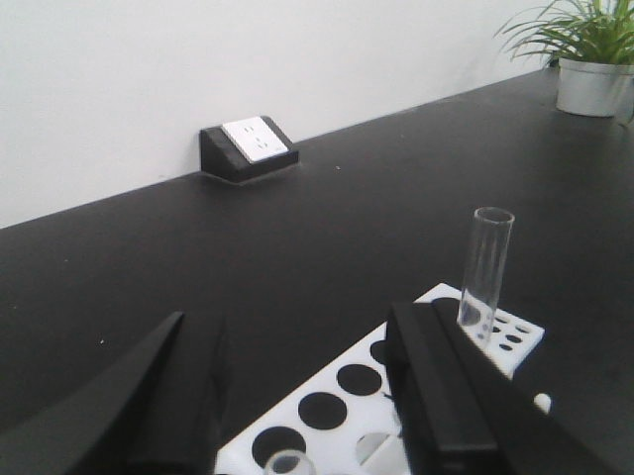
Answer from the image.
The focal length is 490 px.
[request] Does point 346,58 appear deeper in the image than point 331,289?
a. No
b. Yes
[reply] b
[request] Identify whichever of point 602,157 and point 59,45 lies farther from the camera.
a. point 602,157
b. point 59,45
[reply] a
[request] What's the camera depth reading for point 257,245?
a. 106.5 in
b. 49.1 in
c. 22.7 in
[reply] c
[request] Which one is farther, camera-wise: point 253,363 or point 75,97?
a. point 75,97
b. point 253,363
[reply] a
